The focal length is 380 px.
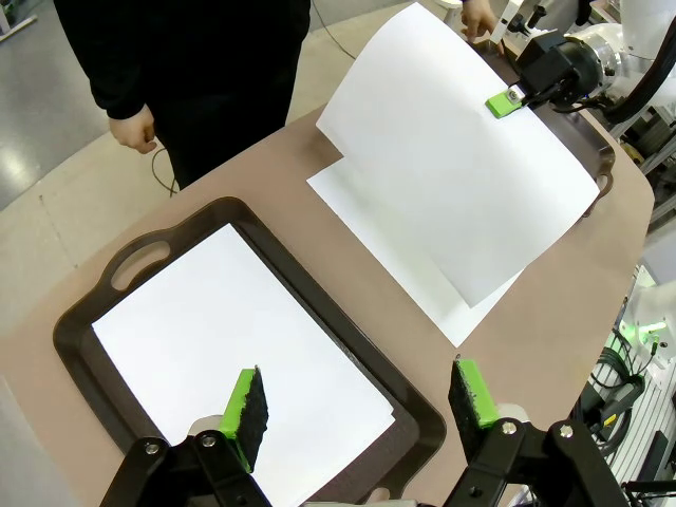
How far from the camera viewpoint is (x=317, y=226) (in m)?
0.481

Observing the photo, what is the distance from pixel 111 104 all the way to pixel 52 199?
123.5cm

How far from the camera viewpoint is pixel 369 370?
0.428 meters

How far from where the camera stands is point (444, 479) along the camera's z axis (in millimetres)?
404

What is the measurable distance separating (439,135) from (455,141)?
1.8 cm

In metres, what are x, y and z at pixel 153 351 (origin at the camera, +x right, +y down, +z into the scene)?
(-0.213, 0.089, 0.383)

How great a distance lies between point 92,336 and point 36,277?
47.57 inches

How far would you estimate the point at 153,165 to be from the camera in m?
1.406

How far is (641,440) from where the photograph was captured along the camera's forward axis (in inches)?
25.00

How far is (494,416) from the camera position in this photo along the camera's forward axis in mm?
100

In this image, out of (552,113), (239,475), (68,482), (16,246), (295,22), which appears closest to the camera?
(239,475)

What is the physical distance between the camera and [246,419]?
114 millimetres

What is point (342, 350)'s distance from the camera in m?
0.430

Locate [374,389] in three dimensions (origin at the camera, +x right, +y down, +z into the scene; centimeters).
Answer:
(3.5, 13.5, 42.2)

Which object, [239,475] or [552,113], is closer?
[239,475]

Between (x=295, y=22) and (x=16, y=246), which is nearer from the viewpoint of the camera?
(x=295, y=22)

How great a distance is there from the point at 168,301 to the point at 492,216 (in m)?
0.366

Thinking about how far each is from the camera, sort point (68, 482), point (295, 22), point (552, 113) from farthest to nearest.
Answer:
point (552, 113), point (295, 22), point (68, 482)

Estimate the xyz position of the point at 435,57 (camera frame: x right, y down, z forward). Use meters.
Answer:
(0.092, -0.216, 0.336)

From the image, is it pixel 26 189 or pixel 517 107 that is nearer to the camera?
pixel 517 107

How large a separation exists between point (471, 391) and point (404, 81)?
0.341 meters

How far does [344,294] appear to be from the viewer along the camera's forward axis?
18.02 inches

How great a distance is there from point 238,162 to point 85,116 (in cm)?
153.6
